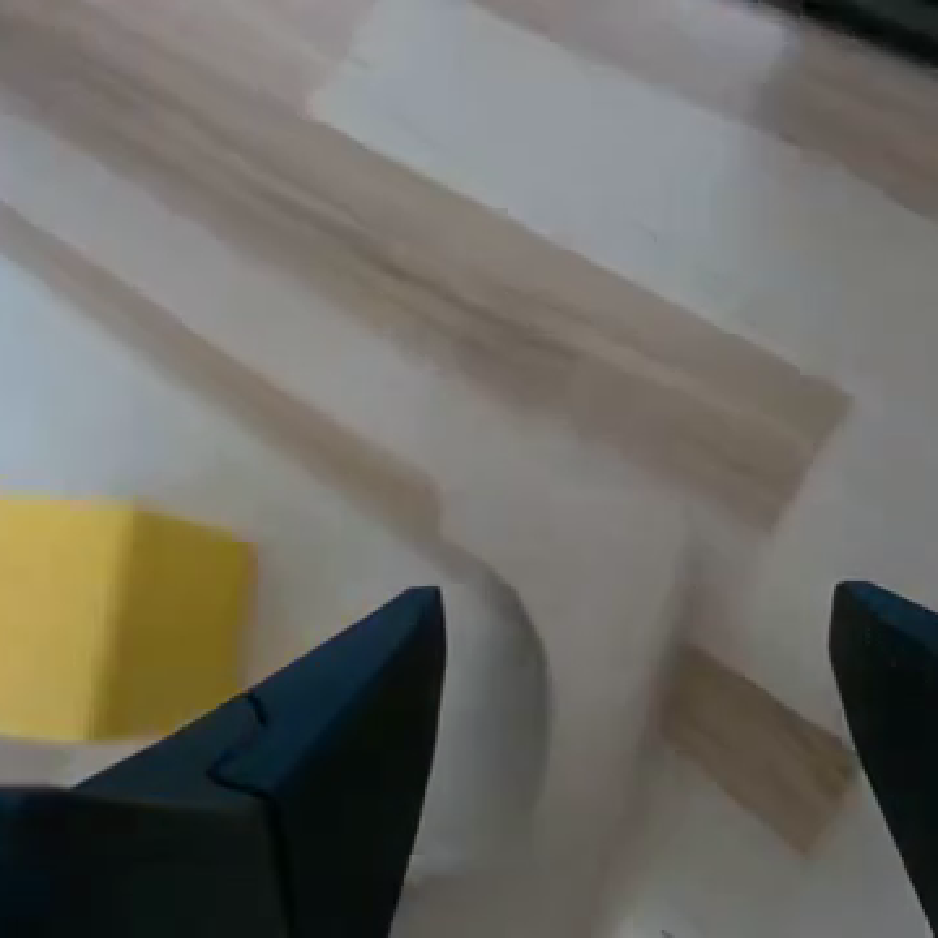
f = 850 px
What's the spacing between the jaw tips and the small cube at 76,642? approximately 7.0 centimetres
